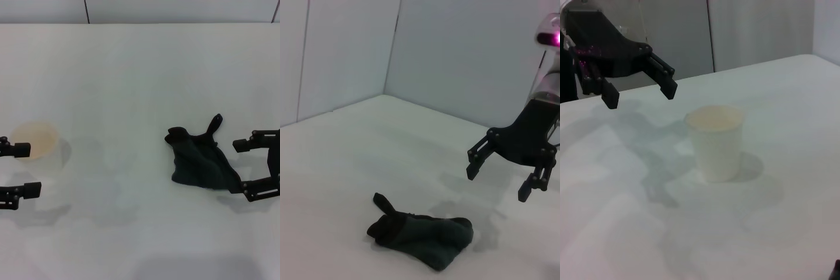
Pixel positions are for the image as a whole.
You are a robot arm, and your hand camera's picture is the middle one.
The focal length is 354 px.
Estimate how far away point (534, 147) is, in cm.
45.1
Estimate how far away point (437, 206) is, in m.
0.537
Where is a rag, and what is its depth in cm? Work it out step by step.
Pixel: (419, 234)
Endpoints: (374, 222), (464, 248)
Span in the image = √((464 − 374)² + (248 − 222)²) = 94 px
Actual span ≈ 11.5 cm
Distance = focal length × actual span / span in the image = 354 × 11.5 / 94 = 43.3 cm
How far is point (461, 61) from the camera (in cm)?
92.3
